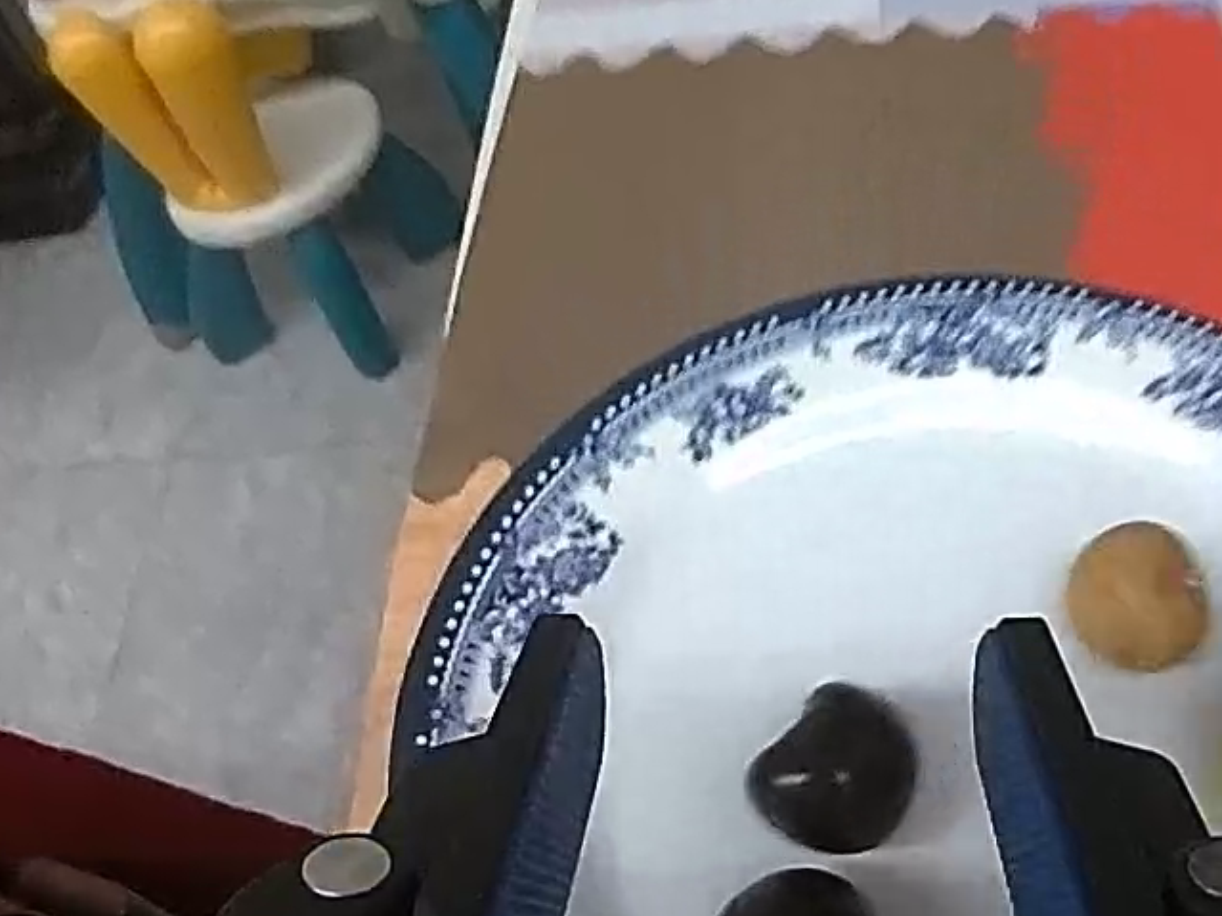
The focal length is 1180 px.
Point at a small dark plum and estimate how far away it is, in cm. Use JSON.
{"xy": [838, 783], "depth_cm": 18.4}
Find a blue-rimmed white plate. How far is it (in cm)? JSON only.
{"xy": [827, 488], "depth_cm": 24.8}
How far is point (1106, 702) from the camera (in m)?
0.210
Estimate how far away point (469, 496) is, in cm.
25.7
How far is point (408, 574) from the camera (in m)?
0.244
